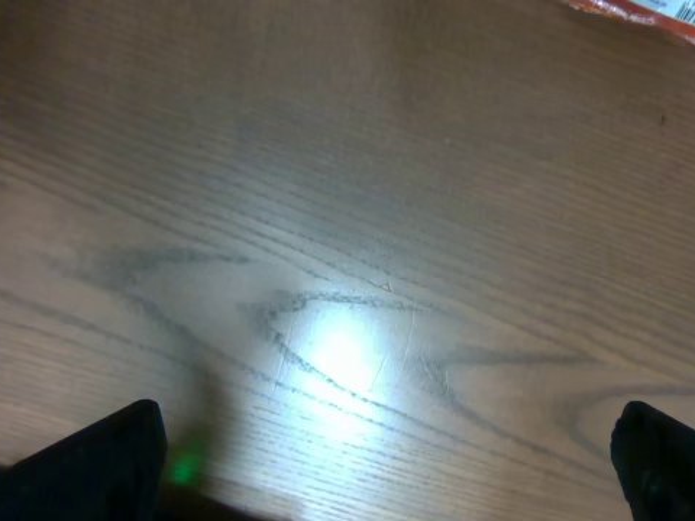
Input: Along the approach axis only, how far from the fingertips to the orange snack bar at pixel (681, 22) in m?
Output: Approximately 0.175 meters
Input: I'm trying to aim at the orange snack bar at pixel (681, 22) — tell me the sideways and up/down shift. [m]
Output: Right by 0.139 meters, then up by 0.077 meters
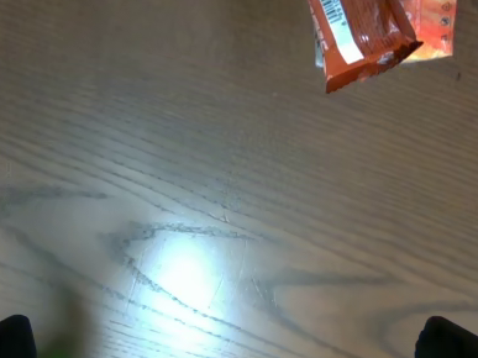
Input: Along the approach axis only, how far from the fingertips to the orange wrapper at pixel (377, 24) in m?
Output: Approximately 0.146 meters
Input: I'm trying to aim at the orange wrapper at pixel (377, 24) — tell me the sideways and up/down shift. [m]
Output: Right by 0.077 meters, then up by 0.062 meters
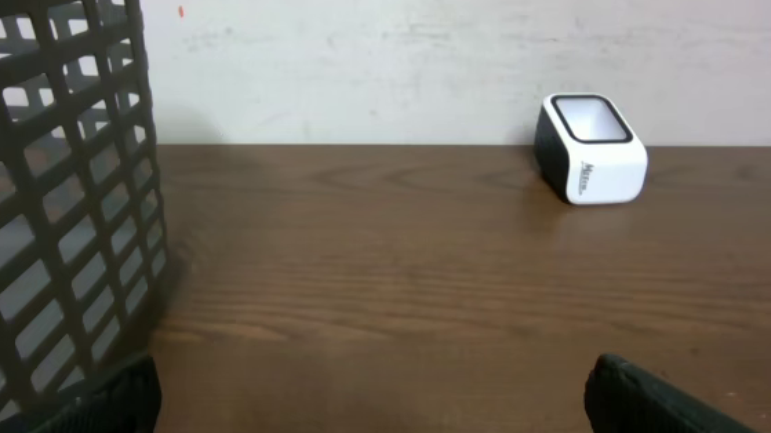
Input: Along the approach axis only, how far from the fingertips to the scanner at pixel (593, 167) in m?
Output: Approximately 0.356 meters
